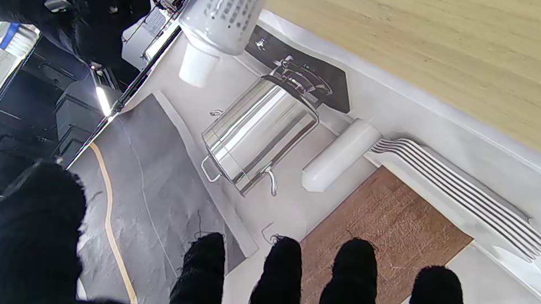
Of the spot at pixel x=16, y=149 and the spot at pixel x=529, y=186, the one with the larger depth is the spot at pixel x=16, y=149.
Seen from the camera, the spot at pixel x=240, y=275 lies at a depth of 0.578 m.
As far as I can tell, the spot at pixel x=143, y=179 is 0.882 m from the camera.
The picture puts the spot at pixel x=521, y=202 at a depth of 0.432 m.
The estimated depth of the spot at pixel x=405, y=21 from the camera is 0.386 m.
Relative to the camera, the spot at pixel x=404, y=229 sits at a depth of 0.485 m.
A string stretched from the spot at pixel x=143, y=179 to the spot at pixel x=521, y=202 would measure 0.855 m.
